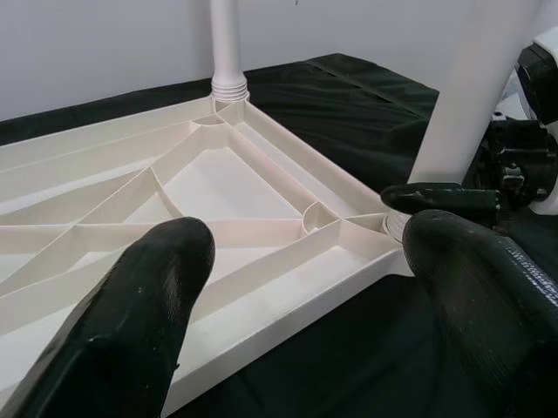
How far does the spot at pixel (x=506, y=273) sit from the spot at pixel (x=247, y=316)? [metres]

roughly 0.166 metres

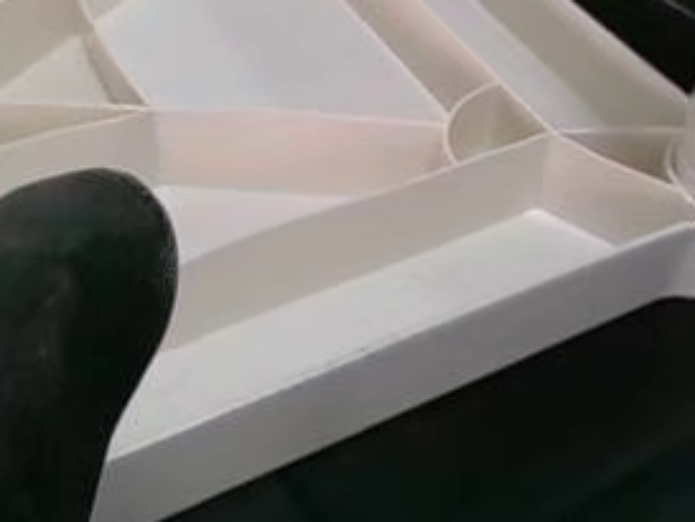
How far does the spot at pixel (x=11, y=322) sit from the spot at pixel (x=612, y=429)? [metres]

roughly 0.177 metres

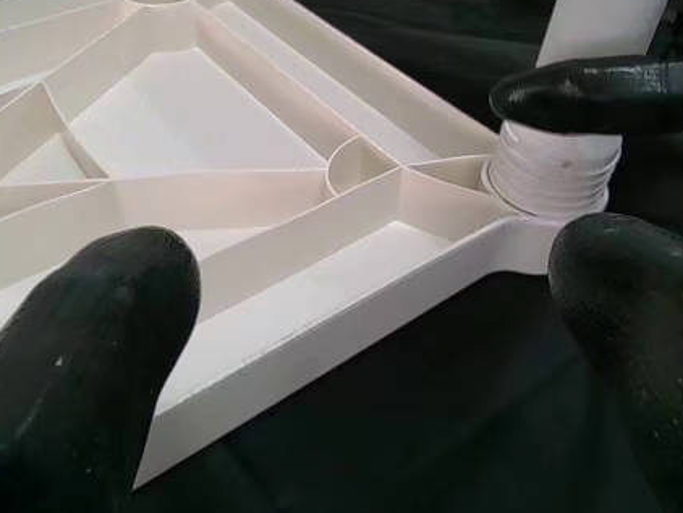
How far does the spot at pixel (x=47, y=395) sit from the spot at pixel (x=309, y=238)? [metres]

roughly 0.182 metres

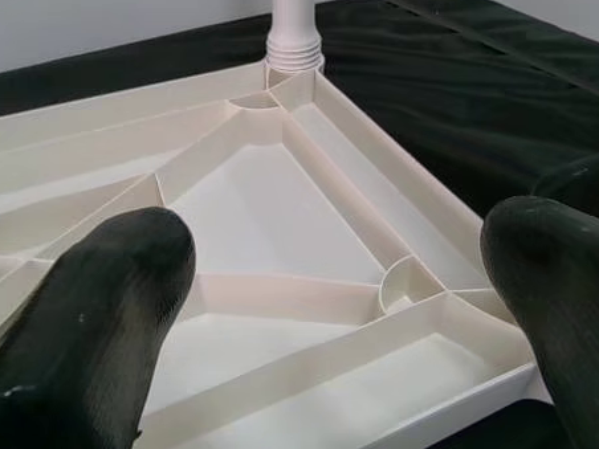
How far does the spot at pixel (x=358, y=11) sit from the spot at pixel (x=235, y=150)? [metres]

roughly 0.314 metres

